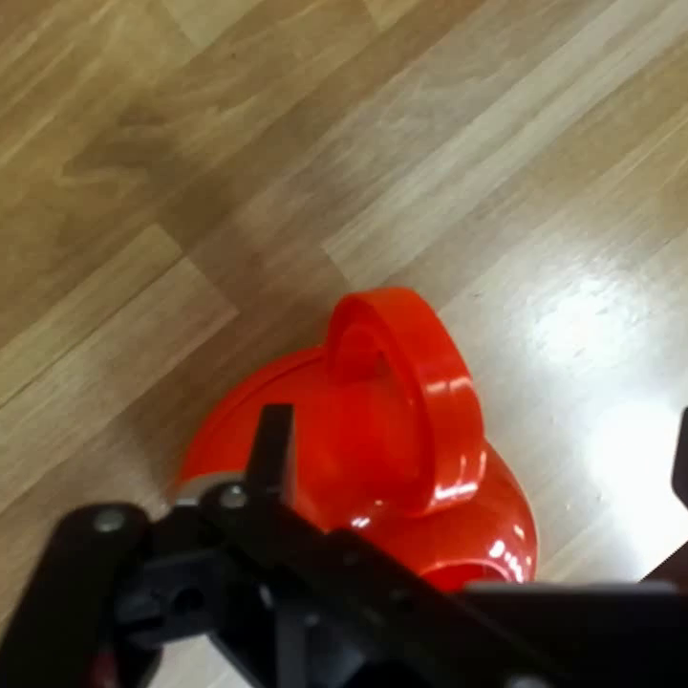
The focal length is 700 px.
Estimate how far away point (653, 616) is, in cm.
9.2
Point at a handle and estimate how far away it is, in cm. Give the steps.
Position in the image: (385, 328)
Endpoints: (357, 293), (462, 502)
Size in the image = √((462 − 357)² + (502 − 293)²) = 234 px
Actual size ≈ 6.2 cm
Depth = focal length × actual size ÷ size in the image = 700 × 6.2 ÷ 234 = 18.5 cm
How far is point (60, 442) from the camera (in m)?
0.23
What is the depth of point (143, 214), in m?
0.21
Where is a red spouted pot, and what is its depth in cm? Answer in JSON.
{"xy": [402, 476], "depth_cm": 19.3}
